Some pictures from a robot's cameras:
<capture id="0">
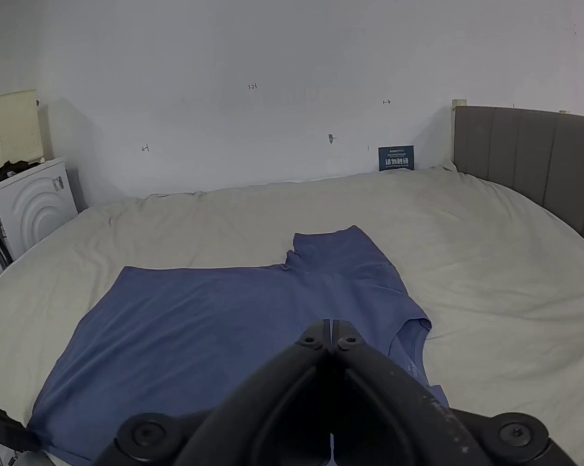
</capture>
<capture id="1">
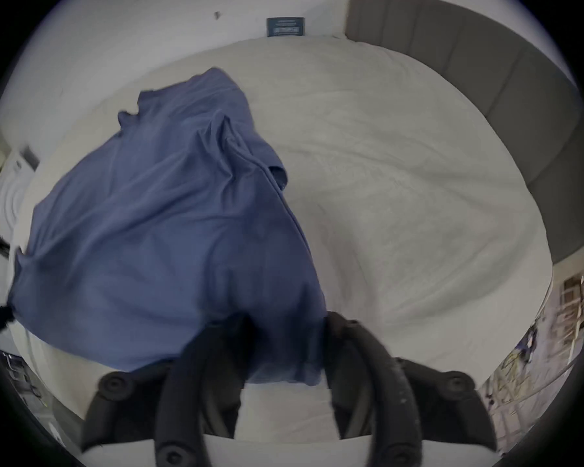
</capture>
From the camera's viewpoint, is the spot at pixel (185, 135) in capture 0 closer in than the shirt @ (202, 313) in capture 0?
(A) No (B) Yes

A

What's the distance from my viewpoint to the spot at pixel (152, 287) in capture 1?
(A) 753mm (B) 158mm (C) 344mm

B

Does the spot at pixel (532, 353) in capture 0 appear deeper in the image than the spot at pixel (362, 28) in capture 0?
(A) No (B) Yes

A

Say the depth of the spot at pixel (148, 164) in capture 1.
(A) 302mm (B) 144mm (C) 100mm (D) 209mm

D

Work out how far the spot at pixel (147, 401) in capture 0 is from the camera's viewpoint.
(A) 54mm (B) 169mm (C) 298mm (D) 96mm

C

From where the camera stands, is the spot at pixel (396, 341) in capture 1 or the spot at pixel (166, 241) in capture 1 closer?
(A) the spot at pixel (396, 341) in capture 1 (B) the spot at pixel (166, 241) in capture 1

A

